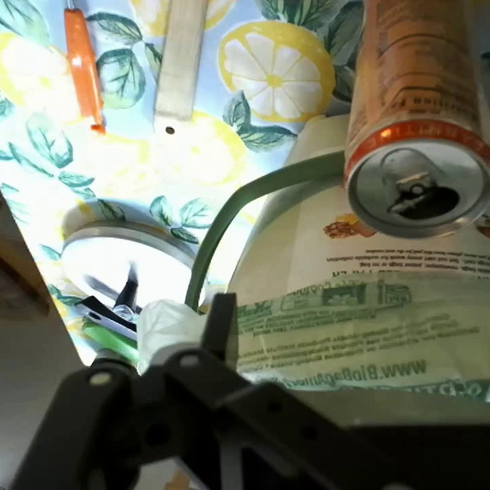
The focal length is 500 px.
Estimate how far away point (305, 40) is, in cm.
30.3
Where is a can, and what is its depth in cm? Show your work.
Location: (420, 155)
Edge pixels: (350, 119), (488, 119)
Size in pixels = 488 - 350 = 138 px
Real size: about 5.0 cm
Distance = focal length * real size / size in pixels = 500 * 5.0 / 138 = 18.1 cm
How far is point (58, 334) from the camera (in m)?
1.584
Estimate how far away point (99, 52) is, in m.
0.337
